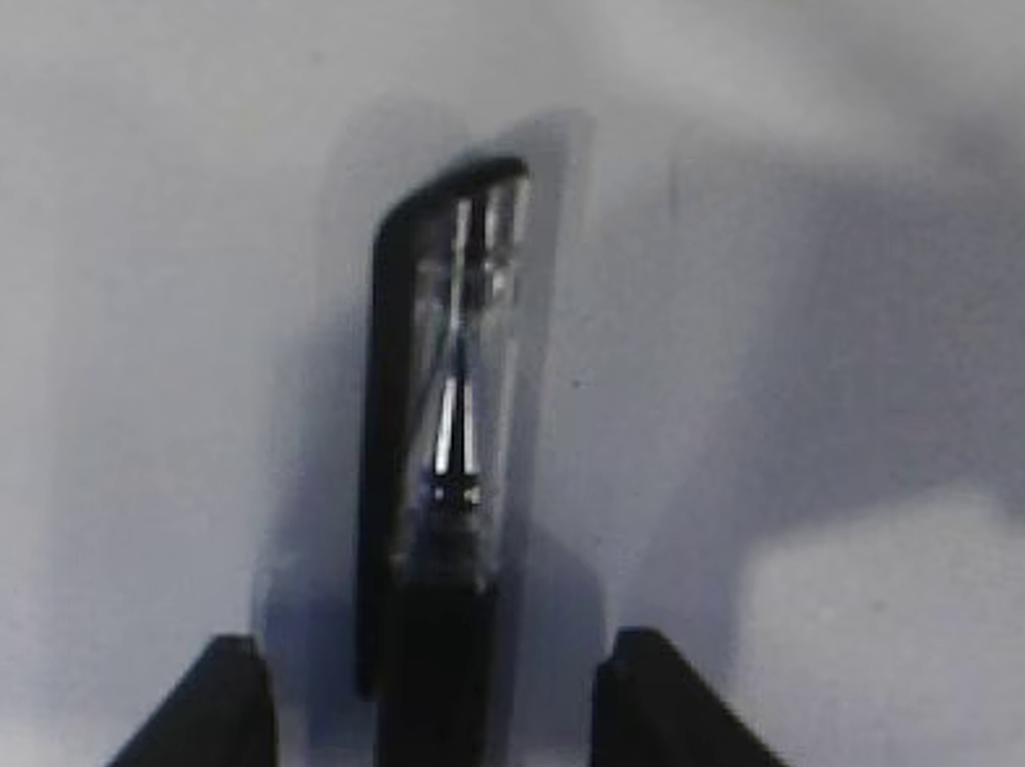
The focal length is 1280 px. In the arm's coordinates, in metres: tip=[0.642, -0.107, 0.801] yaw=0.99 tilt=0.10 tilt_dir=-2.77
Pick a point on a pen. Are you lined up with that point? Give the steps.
Pen: at (444, 583)
Spot straight below the gripper: (423, 670)
Gap right in the image ~ 0.002 m
Gap up in the image ~ 0.010 m
Image right, in the arm's axes = (cos(yaw), sin(yaw)) = (cos(0.99), sin(0.99)) = (0.549, 0.836)
Image up, in the arm's axes = (-sin(yaw), cos(yaw)) = (-0.836, 0.549)
Move = gap right * image right + gap up * image up = 0.002 * (0.549, 0.836) + 0.010 * (-0.836, 0.549) = (-0.007, 0.007) m
New position = tip + move = (0.642, -0.107) + (-0.007, 0.007) = (0.635, -0.100) m
Distance to move = sqrt((-0.007)**2 + 0.007**2) = 0.010 m
Lined up (within 0.02 m)? 0.010 < 0.02, so yes
